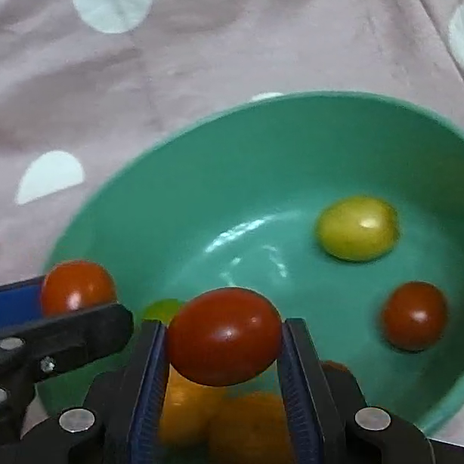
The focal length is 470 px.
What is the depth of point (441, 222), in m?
0.211
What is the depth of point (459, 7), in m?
0.309
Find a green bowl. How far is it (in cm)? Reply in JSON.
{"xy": [224, 203], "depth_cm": 27.5}
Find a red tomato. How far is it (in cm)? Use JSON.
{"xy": [224, 336], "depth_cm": 11.1}
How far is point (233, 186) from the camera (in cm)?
27.2
